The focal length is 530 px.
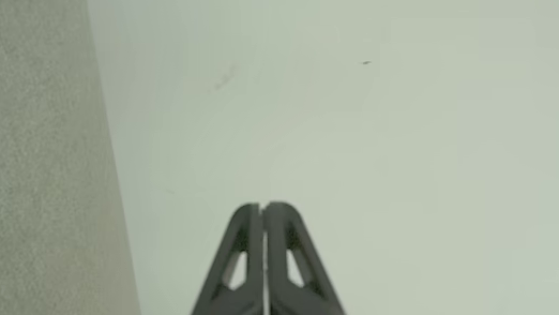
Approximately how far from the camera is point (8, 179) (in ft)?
0.745

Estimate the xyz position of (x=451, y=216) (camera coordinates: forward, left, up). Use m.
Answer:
(0.705, -0.223, -0.078)

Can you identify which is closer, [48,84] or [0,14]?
[0,14]

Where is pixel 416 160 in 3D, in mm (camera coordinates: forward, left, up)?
(659, -166, -4)

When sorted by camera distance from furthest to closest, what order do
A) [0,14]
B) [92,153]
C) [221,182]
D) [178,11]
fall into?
[221,182], [178,11], [92,153], [0,14]

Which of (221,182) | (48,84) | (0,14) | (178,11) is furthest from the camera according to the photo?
(221,182)

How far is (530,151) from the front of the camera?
653 mm

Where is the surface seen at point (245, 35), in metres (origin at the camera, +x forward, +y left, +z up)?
(0.568, 0.037, 0.132)

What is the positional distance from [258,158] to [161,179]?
0.426 ft

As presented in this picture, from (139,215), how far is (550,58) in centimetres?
53.3

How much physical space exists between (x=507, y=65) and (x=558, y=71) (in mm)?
59

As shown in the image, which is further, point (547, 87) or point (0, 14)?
point (547, 87)

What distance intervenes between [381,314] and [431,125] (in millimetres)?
321

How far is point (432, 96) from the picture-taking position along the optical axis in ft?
2.009

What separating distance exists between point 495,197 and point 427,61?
216 mm

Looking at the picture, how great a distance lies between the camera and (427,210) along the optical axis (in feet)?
2.296

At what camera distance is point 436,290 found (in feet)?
2.544

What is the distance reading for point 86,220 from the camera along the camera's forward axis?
0.318 m

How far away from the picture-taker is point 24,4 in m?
0.244

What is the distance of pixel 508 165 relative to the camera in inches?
26.10

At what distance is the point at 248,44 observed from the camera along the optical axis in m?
0.574

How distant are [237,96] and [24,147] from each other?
1.248 feet

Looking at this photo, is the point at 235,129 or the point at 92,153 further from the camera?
the point at 235,129
